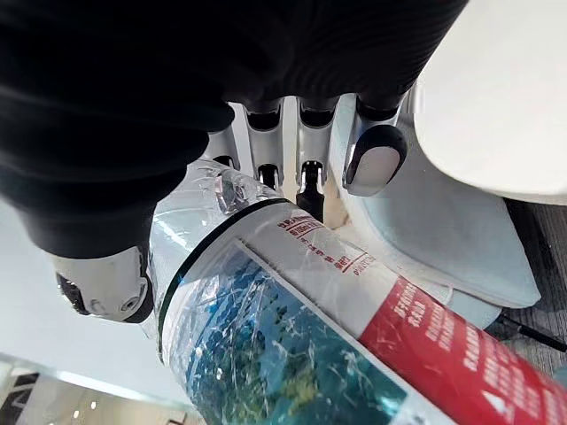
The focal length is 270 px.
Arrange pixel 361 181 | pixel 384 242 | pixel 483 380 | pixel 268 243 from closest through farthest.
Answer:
pixel 483 380
pixel 268 243
pixel 361 181
pixel 384 242

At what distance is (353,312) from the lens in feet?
0.22

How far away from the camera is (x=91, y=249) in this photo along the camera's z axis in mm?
64

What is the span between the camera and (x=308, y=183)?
164mm

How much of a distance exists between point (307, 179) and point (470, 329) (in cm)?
11.5

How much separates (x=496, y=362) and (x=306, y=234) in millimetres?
56

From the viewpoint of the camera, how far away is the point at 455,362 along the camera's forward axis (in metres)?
0.06

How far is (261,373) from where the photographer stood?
6.7cm

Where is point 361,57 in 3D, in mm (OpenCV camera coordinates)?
(23, -44, 71)

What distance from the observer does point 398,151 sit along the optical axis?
0.11 meters

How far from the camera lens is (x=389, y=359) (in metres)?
0.06

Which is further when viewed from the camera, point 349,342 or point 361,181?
point 361,181

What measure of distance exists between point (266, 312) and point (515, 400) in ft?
0.19

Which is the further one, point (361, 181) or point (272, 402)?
point (361, 181)

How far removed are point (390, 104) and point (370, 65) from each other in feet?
0.10

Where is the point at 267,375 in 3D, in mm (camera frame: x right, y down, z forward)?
(-2, 38, 66)

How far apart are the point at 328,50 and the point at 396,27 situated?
0.02 meters

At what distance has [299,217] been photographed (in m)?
0.09

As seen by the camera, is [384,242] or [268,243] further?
[384,242]

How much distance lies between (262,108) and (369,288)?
10.8 centimetres

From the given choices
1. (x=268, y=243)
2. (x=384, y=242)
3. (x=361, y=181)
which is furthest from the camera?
(x=384, y=242)

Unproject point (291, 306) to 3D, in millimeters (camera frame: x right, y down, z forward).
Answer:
(4, 22, 71)

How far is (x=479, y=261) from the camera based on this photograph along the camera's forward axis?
1.692ft
